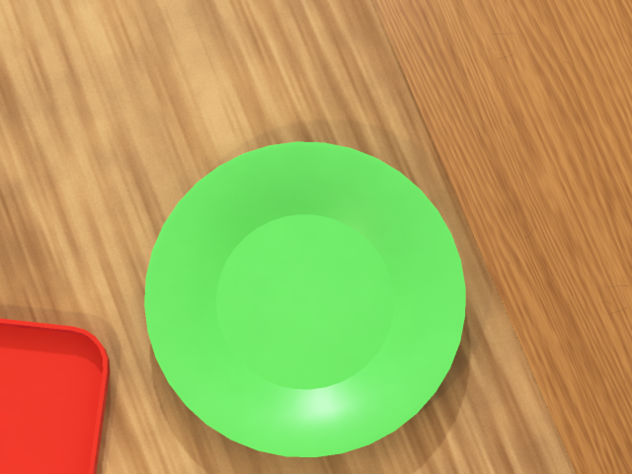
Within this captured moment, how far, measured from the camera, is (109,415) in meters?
0.804

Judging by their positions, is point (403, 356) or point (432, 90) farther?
point (432, 90)

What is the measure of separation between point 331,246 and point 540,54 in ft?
3.392

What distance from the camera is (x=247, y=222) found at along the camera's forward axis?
2.694ft

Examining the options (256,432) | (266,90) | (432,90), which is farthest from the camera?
(432,90)

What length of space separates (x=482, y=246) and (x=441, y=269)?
95.0cm

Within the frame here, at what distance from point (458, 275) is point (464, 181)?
0.970m

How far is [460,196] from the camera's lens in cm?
176.3

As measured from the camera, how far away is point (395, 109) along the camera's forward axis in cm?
84.3

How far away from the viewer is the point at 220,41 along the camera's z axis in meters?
0.850

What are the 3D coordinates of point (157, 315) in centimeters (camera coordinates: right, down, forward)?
(-8.0, 4.0, 79.9)

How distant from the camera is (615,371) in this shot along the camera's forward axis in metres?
1.721

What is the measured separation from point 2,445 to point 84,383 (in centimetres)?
5.1

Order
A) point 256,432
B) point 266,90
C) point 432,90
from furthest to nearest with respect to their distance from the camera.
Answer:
point 432,90 → point 266,90 → point 256,432

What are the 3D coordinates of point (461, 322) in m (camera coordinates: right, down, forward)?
(0.074, 0.043, 0.799)

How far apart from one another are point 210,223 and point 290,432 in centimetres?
11.5

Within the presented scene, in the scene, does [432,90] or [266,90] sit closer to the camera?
[266,90]

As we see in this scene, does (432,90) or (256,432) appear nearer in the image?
(256,432)

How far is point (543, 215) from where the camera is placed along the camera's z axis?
1.759 meters

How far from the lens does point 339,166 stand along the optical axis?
82.0cm

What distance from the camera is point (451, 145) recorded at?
1.776 meters

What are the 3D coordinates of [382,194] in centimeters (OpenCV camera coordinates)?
(3.5, -2.2, 81.8)

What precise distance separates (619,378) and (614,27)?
1.330 ft
